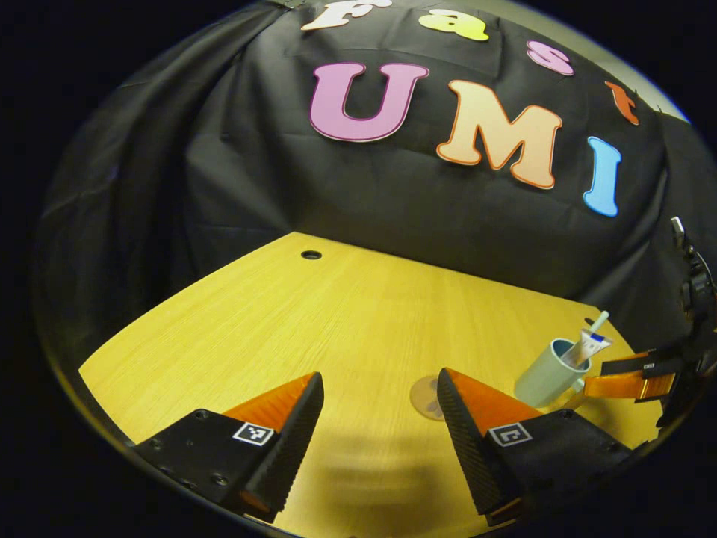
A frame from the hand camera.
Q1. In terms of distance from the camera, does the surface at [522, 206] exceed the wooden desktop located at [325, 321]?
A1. Yes.

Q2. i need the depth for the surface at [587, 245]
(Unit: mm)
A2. 491 millimeters, roughly.

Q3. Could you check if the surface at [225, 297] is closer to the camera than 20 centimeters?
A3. No.

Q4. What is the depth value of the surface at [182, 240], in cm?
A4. The surface at [182, 240] sits about 66.0 centimeters away.

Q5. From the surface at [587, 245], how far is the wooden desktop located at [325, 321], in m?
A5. Around 0.798 meters, point to point.

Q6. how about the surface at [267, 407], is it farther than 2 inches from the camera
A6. Yes.

